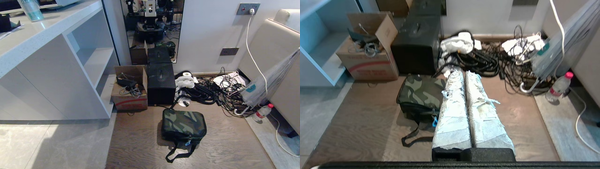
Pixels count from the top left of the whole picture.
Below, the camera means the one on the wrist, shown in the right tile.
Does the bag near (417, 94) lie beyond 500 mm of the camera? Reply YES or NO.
YES.
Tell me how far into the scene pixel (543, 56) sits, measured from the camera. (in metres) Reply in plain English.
Pixel (543, 56) appears at a camera distance of 0.802 m.
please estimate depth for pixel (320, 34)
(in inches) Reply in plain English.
Relative to the camera, pixel (320, 34) sits at a depth of 45.9 in.
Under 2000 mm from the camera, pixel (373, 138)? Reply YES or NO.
YES.
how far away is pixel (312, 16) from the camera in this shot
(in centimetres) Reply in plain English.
Pixel (312, 16) is at a depth of 110.5 cm.
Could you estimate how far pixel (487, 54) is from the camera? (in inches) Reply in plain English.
Measured from the camera, pixel (487, 54) is 46.1 in away.
